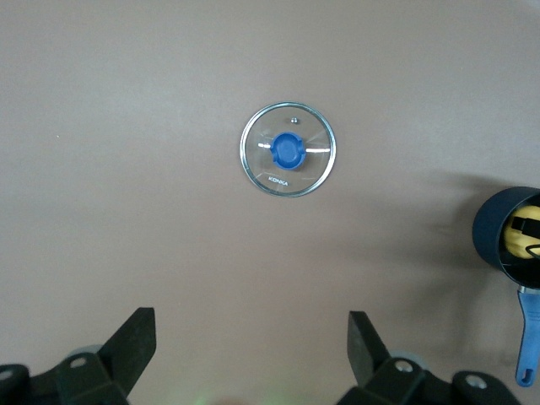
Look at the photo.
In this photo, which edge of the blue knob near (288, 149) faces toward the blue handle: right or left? Right
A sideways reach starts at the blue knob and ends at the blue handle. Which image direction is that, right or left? Right
